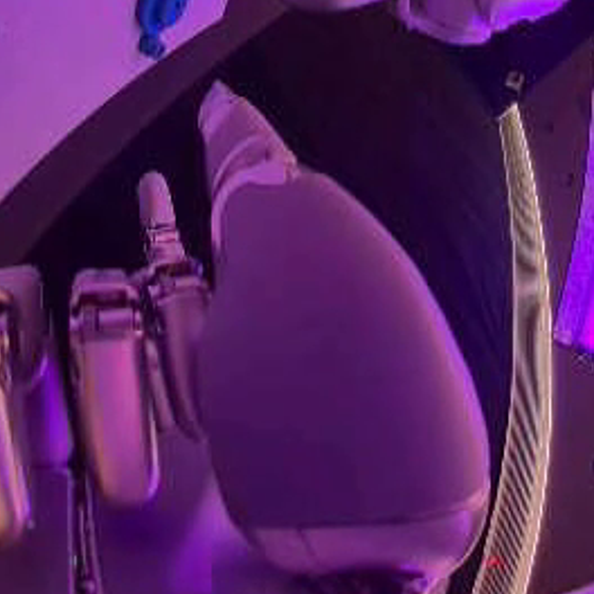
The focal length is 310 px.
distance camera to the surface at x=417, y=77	1.5 meters
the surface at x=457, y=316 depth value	1.2 meters
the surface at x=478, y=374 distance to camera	1.2 meters
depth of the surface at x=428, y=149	1.3 meters
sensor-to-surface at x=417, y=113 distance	1.4 meters
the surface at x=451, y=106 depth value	1.6 meters
